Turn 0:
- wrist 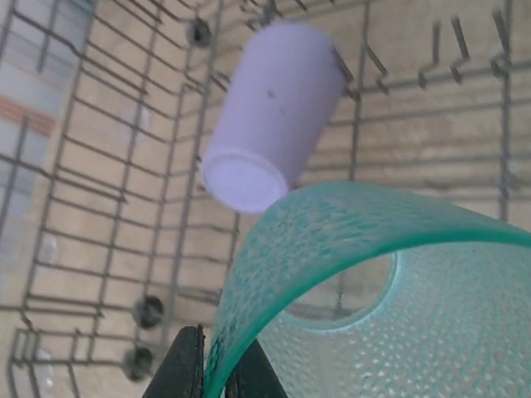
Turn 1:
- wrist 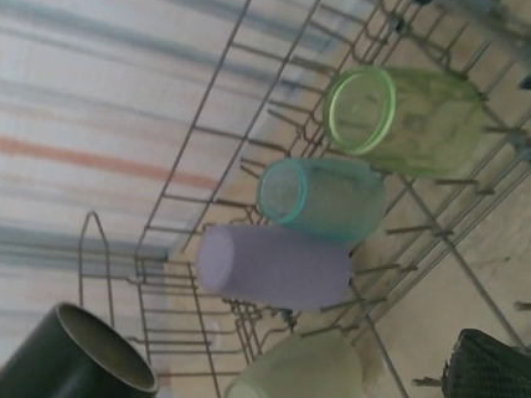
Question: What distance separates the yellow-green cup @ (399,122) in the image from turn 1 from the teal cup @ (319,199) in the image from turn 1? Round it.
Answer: Looks like 4in.

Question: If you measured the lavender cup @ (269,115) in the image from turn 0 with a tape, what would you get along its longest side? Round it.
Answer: Around 6in long.

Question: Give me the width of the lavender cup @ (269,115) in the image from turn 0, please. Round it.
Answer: Maybe 3in.

